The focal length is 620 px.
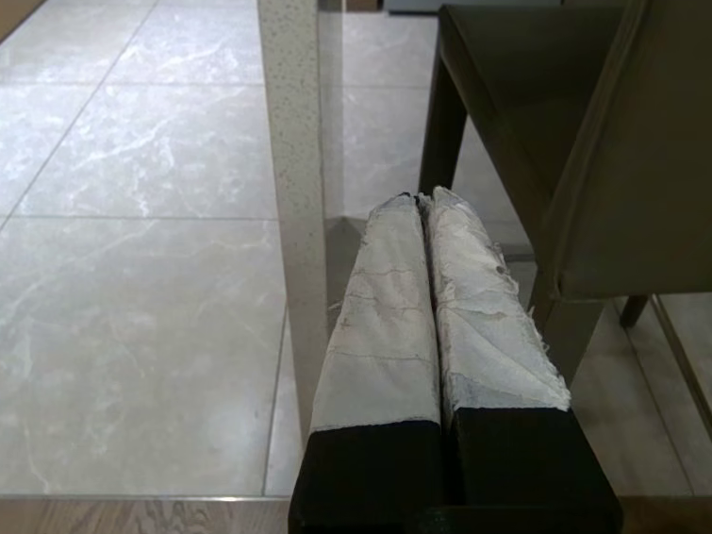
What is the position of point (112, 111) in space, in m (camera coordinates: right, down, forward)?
(-0.636, -0.406, 1.581)

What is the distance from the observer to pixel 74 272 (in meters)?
1.142

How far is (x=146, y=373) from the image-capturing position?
3.231 feet

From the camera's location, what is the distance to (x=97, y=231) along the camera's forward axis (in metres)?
1.230

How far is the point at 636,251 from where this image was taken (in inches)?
14.29

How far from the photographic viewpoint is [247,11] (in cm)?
208.1

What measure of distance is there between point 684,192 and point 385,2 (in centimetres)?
193.2

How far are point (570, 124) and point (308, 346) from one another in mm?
342

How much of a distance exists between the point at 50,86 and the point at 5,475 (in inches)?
46.86

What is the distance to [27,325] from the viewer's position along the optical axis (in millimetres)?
1048

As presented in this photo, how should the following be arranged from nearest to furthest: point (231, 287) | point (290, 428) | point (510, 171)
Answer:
point (510, 171) < point (290, 428) < point (231, 287)

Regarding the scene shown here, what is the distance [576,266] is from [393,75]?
147.0 centimetres

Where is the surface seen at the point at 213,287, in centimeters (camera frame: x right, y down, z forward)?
(-26.3, 3.6, 112.9)

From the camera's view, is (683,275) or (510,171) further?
(510,171)

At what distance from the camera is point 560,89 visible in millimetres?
529

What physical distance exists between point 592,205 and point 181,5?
6.928ft

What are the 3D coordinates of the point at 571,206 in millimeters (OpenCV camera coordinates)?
(128, -36, 358)

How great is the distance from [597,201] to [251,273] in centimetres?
88.2

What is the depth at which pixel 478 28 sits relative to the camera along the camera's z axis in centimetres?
62.1

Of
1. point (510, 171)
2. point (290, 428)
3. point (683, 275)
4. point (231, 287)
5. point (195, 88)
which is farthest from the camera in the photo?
point (195, 88)

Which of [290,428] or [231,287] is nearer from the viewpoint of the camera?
[290,428]

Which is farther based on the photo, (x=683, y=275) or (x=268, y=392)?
(x=268, y=392)

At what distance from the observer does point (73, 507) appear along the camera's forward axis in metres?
0.827
